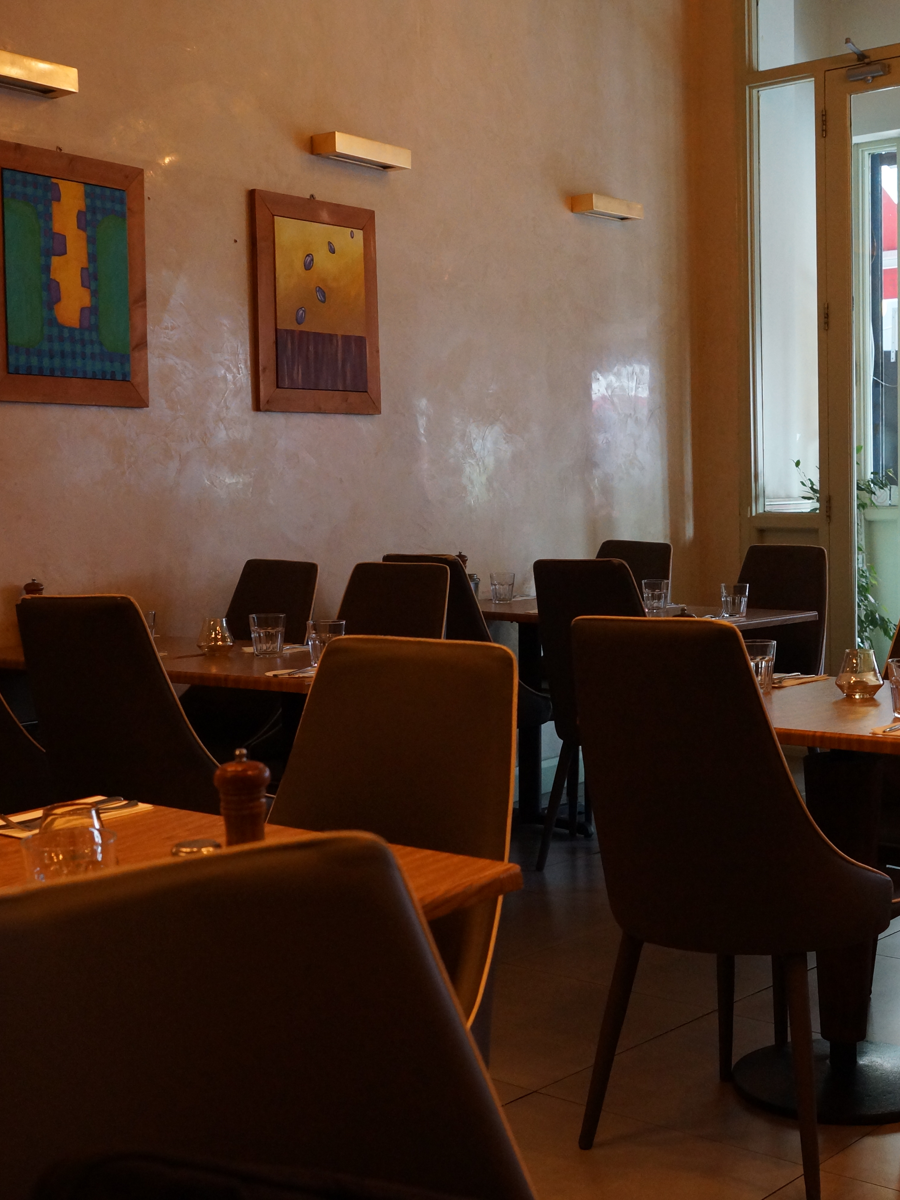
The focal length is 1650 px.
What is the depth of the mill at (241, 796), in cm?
184.0
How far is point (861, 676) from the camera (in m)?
3.23
